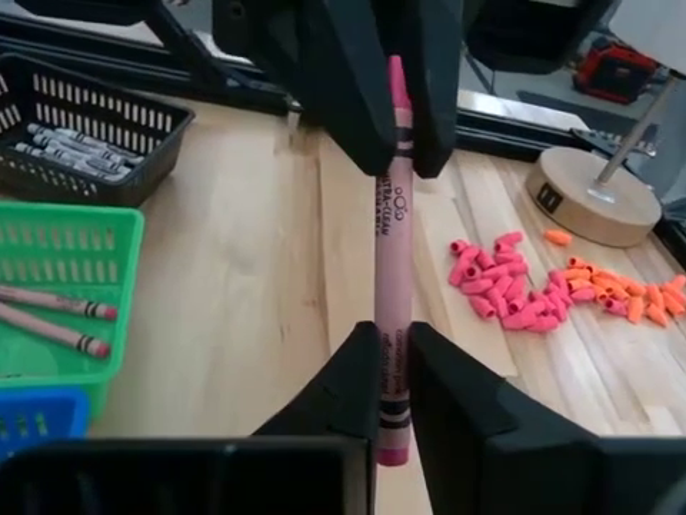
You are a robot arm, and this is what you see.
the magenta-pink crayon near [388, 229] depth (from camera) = 10 cm
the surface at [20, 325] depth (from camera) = 26 cm
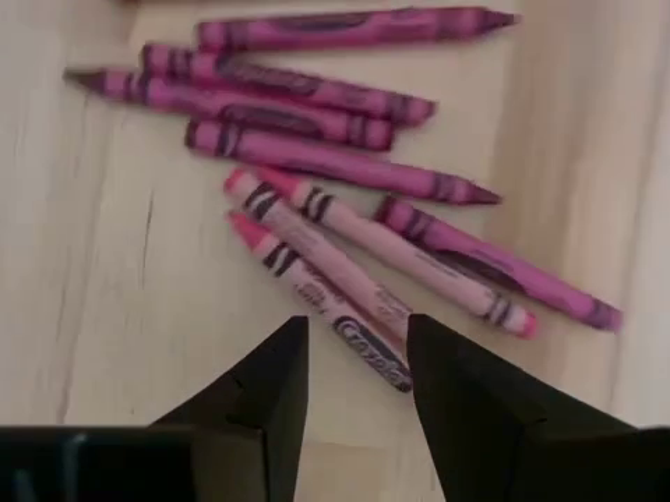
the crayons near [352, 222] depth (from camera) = 13 cm
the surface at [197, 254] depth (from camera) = 13 cm
